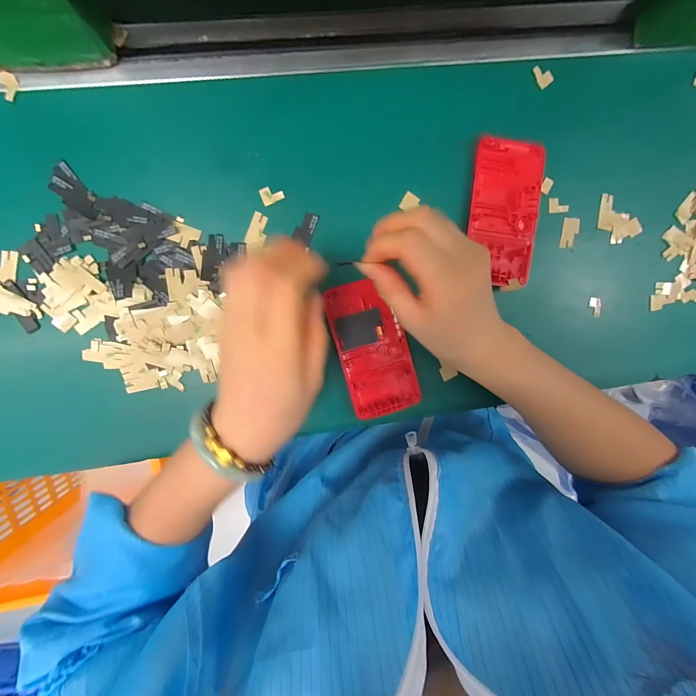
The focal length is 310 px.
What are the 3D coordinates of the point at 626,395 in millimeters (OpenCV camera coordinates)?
(583, 99, 655)

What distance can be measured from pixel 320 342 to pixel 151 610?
23.4 centimetres

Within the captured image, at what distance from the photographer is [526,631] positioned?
0.17 metres

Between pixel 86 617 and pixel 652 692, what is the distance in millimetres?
335

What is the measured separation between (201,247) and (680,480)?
0.41 metres

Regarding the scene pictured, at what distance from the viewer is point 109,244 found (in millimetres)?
255

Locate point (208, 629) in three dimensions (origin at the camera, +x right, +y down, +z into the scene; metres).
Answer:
(-0.086, 0.174, 0.194)

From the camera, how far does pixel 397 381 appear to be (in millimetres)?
289

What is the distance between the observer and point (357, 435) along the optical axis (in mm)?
346

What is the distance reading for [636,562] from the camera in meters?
0.19

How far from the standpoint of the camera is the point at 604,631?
167 mm

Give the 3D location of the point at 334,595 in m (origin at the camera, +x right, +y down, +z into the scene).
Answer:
(-0.008, 0.155, 0.196)

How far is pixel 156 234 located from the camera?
257mm

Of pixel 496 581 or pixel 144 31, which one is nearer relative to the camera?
pixel 496 581

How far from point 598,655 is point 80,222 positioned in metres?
0.43

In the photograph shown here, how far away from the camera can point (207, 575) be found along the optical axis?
0.707 feet

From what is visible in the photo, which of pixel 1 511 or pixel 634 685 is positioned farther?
pixel 1 511

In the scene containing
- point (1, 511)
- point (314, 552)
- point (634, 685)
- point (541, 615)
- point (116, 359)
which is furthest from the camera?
point (1, 511)

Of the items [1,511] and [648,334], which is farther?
[1,511]

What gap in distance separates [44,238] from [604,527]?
46.6cm

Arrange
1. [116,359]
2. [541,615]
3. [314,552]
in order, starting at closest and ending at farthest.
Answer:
[541,615]
[314,552]
[116,359]

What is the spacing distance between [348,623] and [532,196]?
0.35 meters

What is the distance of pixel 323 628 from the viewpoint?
0.18m
